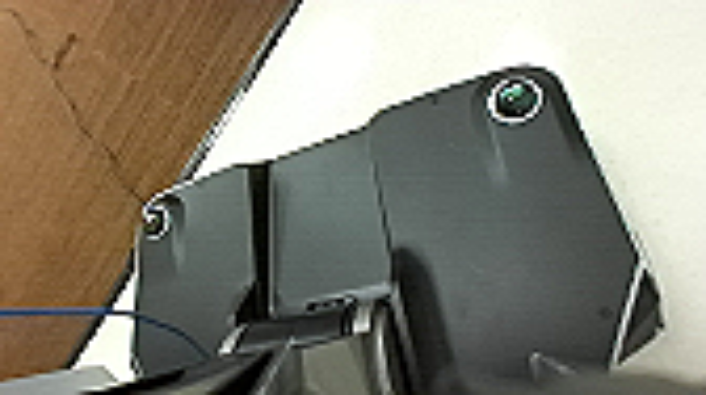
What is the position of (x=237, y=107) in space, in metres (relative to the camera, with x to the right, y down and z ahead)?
(-0.274, -0.217, 0.909)

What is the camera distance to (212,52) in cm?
94.6

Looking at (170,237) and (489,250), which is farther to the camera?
(170,237)

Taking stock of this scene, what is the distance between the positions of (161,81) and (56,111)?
1.043 feet

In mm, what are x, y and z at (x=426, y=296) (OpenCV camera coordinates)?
(78, 104, 398)

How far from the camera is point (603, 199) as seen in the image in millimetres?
372

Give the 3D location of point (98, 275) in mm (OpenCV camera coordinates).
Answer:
(-681, 210, 1020)

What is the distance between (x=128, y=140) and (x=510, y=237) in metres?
1.02

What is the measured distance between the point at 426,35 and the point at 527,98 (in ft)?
1.30

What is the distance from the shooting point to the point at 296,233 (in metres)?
0.53

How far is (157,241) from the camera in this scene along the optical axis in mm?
581

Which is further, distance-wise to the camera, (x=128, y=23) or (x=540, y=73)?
(x=128, y=23)

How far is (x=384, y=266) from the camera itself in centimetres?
45.6

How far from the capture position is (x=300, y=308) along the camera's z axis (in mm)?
496

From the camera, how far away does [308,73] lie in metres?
0.84

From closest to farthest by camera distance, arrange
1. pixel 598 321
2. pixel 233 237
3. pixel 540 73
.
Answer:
pixel 598 321 → pixel 540 73 → pixel 233 237

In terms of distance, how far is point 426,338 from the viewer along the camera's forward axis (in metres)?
0.39

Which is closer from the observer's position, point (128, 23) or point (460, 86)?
point (460, 86)

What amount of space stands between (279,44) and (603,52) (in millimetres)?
653

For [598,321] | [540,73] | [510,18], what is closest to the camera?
[598,321]

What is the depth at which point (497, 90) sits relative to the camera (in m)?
0.43

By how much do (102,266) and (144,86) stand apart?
49.9 cm

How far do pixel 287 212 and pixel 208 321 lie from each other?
7.16 inches
